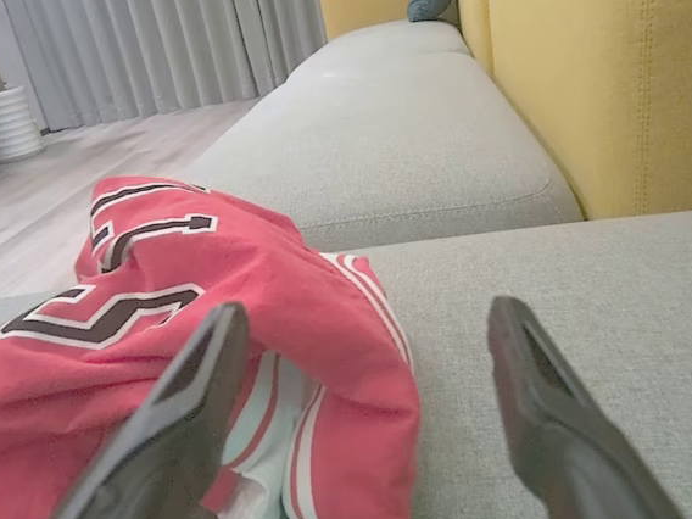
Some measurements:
Prompt: Depth estimate for the spot at x=128, y=472, please.
[A] 3.9 cm
[B] 13.5 cm
[C] 7.3 cm
Response: [C] 7.3 cm

Prompt: Depth estimate for the spot at x=509, y=383, please.
[A] 17.8 cm
[B] 9.0 cm
Response: [B] 9.0 cm

Prompt: Depth estimate for the spot at x=427, y=362, please.
[A] 30.2 cm
[B] 18.0 cm
Response: [A] 30.2 cm

Prompt: Depth estimate for the spot at x=659, y=191, please.
[A] 37.3 cm
[B] 83.1 cm
[C] 124.1 cm
[D] 55.7 cm
Response: [D] 55.7 cm

Prompt: Depth estimate for the spot at x=26, y=260, please.
[A] 68.4 cm
[B] 110.6 cm
[C] 178.9 cm
Response: [C] 178.9 cm

Prompt: Depth estimate for the spot at x=573, y=66, please.
[A] 197.2 cm
[B] 66.7 cm
[C] 114.7 cm
[D] 38.8 cm
Response: [B] 66.7 cm

Prompt: Range to the spot at x=289, y=356?
[A] 30.4 cm
[B] 18.9 cm
Response: [B] 18.9 cm

